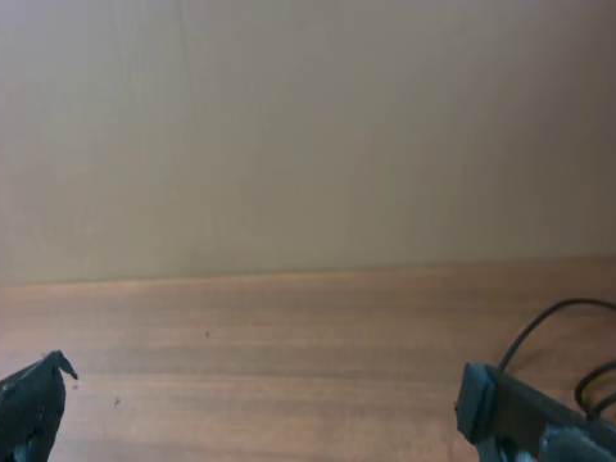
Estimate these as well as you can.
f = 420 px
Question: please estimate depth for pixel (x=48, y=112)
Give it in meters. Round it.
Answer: Maybe 0.60 m.

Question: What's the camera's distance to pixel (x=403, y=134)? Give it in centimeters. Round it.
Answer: It's about 57 cm away.

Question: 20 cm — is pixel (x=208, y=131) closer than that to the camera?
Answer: No.

